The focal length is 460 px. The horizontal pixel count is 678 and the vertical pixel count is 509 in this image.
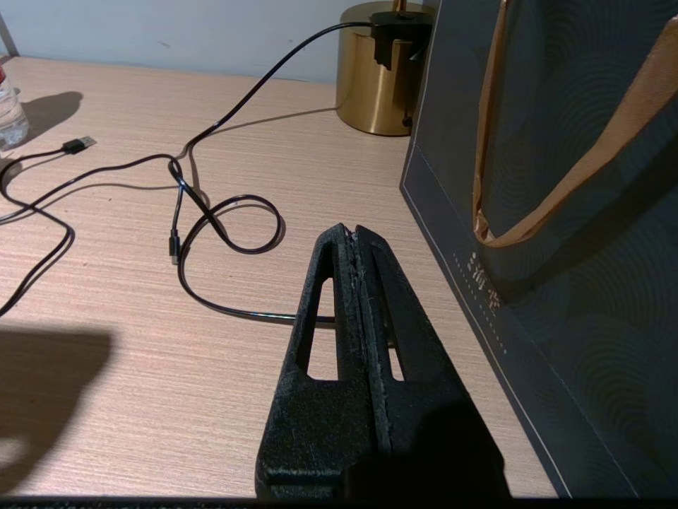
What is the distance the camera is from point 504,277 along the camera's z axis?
11.48 inches

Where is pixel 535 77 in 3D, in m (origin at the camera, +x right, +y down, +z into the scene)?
(0.101, -0.091, 0.233)

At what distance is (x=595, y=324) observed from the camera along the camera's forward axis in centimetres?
22.1

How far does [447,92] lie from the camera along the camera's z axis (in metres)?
0.33

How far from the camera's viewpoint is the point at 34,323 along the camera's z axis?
309mm

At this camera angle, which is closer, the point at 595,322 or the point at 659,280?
the point at 659,280

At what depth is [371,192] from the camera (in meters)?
0.45

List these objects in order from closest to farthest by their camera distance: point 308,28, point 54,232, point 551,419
point 551,419 < point 54,232 < point 308,28

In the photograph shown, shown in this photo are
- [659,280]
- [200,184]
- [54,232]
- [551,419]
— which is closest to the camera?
[659,280]

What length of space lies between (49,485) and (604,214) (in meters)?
0.32

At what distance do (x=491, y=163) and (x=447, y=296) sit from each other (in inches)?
4.77

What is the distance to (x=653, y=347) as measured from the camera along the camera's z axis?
0.19 m

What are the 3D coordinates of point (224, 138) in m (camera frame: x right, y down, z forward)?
(-0.128, -0.130, 0.492)

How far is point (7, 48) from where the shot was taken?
23.29 inches

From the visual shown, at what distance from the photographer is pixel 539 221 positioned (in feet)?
0.65

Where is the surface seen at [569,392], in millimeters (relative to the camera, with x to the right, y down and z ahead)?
(125, 75, 247)

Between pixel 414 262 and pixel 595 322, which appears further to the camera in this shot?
pixel 414 262

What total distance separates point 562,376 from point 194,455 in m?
0.22

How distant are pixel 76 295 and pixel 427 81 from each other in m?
0.32

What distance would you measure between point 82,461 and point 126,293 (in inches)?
5.02

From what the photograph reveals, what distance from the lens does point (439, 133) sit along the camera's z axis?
1.139ft
